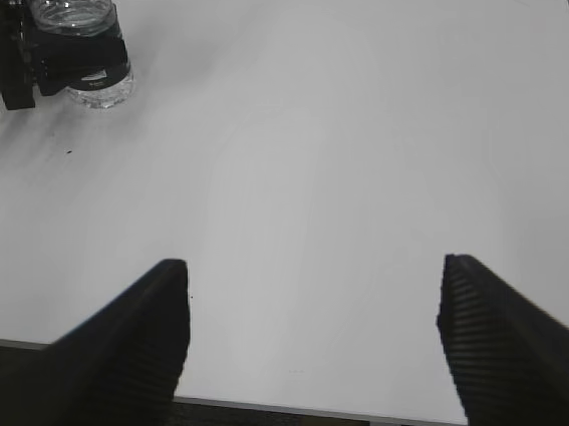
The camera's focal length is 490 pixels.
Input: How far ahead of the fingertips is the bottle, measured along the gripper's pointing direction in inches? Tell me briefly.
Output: Approx. 12.0 inches.
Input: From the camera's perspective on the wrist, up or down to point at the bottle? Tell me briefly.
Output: Up, toward the bottle.
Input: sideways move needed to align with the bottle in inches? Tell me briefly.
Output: That's 7.1 inches to the left.
